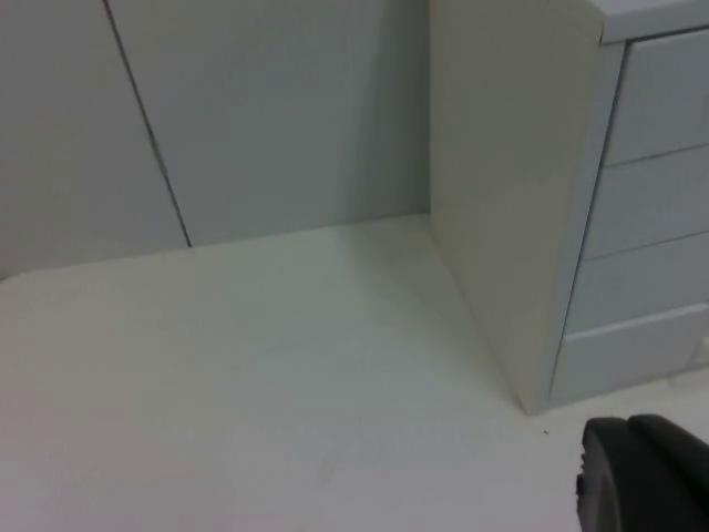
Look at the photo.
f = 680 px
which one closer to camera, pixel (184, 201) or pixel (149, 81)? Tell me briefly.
Pixel (184, 201) and pixel (149, 81) differ in depth, and the closer of them is pixel (149, 81).
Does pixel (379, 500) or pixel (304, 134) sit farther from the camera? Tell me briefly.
Of pixel (379, 500) and pixel (304, 134), the one farther from the camera is pixel (304, 134).
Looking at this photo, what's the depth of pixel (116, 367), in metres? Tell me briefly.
From the lens, pixel (116, 367) is about 0.629m away.
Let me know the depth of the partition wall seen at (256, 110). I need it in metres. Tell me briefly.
From the lens, the partition wall seen at (256, 110) is about 0.639m away.
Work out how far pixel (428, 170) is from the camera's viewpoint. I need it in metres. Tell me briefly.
Seen from the camera, pixel (428, 170) lies at a depth of 0.725m.
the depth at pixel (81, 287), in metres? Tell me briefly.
The camera sees pixel (81, 287) at a depth of 0.709m.
